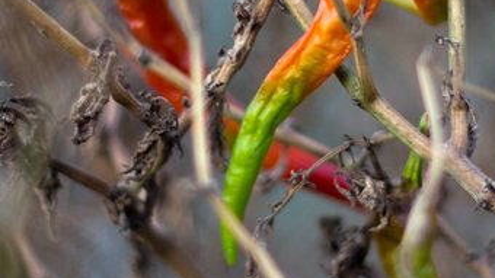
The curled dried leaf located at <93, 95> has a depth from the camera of 35.5 centimetres.
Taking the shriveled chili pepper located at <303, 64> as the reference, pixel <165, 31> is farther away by 6.4 centimetres.
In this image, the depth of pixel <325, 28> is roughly 36.0 centimetres.
